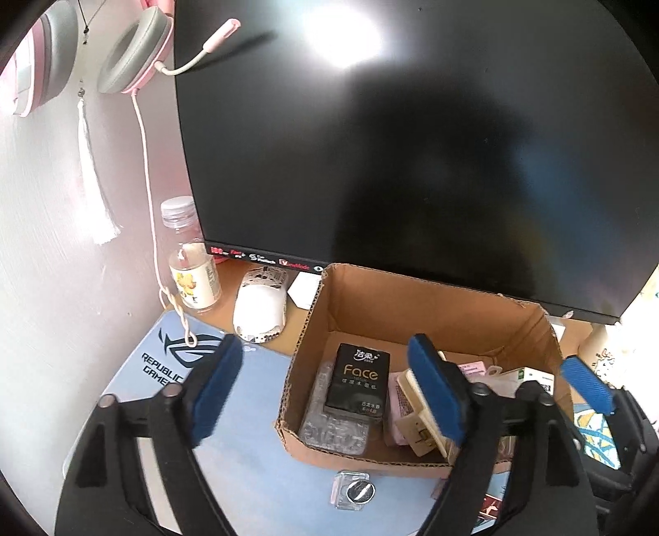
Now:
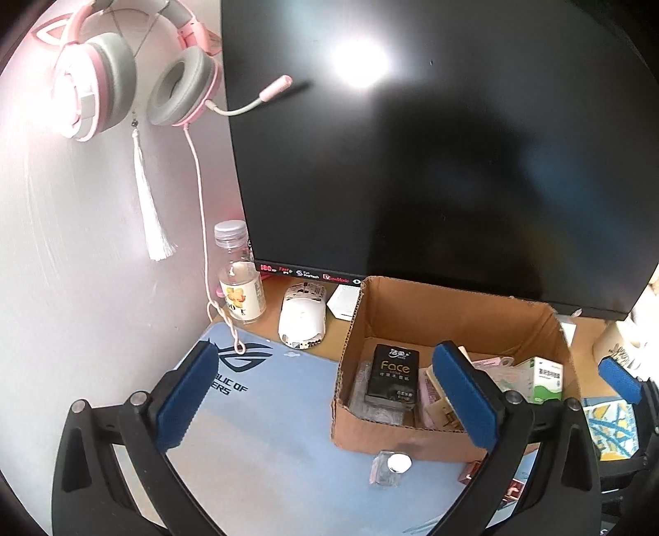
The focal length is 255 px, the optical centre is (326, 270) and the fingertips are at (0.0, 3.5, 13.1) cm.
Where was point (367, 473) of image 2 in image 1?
[327, 492]
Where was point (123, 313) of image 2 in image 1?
[71, 301]
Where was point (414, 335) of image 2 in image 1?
[386, 332]
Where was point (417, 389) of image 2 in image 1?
[385, 399]
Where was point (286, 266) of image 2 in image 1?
[239, 249]
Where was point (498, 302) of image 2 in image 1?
[484, 300]
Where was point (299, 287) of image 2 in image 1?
[257, 272]
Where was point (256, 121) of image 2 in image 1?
[204, 78]
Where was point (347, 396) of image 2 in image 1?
[303, 404]
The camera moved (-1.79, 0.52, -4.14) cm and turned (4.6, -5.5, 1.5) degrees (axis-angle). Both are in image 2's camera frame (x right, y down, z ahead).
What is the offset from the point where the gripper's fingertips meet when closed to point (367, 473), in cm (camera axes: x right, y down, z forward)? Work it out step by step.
In image 1: (327, 492)
Lens distortion: too large to triangulate
Estimated depth: about 18.5 cm
Right of the camera: about 4.0 cm
Down from the camera: about 19.6 cm
Offset = (right, down, depth) - fingertips = (4.0, 19.6, 18.5) - (0.0, 3.5, 13.1) = (4.0, 16.1, 5.4) cm
Would the fingertips close on that exact spot? no
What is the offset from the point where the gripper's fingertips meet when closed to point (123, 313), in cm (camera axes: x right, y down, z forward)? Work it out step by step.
In image 1: (71, 301)
Lens distortion: too large to triangulate
Estimated depth: about 23.3 cm
Right of the camera: about -24.5 cm
Down from the camera: about 5.3 cm
Offset = (right, down, depth) - fingertips = (-24.5, 5.3, 23.3) - (0.0, 3.5, 13.1) = (-24.5, 1.8, 10.2) cm
Would the fingertips close on that exact spot? no
